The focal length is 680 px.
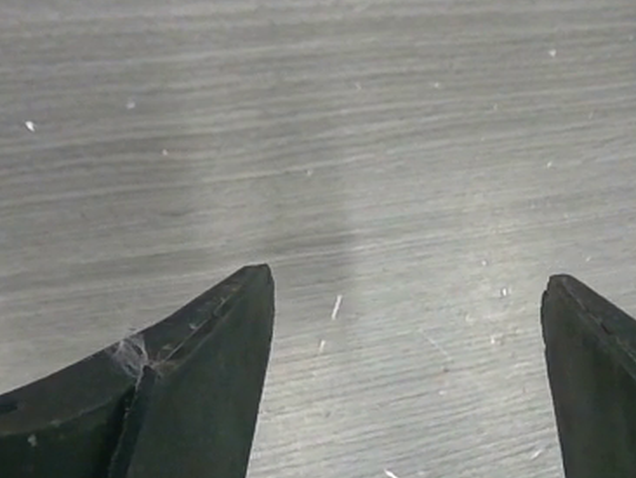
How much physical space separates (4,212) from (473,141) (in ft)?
0.627

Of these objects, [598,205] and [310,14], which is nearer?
[310,14]

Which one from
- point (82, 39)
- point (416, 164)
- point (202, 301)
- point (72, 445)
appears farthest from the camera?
point (416, 164)

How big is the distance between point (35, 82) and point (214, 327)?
195 mm

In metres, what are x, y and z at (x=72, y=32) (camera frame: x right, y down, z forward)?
(-0.094, -0.080, 0.272)

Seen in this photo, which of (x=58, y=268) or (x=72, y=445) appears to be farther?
(x=58, y=268)

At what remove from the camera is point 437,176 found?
297 millimetres

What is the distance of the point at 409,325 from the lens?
0.297 meters

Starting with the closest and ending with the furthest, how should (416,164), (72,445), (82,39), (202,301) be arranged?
1. (72,445)
2. (202,301)
3. (82,39)
4. (416,164)

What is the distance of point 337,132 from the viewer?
11.40 inches

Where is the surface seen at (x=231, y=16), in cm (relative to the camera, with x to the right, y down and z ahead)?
(-3.5, -9.1, 28.1)

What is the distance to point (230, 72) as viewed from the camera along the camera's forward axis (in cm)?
28.2

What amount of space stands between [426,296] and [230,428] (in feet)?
0.612

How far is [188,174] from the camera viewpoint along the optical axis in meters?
0.280

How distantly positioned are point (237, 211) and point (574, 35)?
0.177 meters

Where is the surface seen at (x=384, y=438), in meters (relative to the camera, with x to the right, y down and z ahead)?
(0.029, 0.086, 0.297)

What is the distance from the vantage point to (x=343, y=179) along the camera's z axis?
0.291 meters

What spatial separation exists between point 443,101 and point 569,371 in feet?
0.643

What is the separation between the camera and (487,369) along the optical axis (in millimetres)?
304

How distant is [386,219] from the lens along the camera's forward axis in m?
0.294

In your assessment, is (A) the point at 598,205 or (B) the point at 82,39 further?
(A) the point at 598,205

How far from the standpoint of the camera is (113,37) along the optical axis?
0.899ft

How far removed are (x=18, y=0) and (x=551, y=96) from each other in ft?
0.743
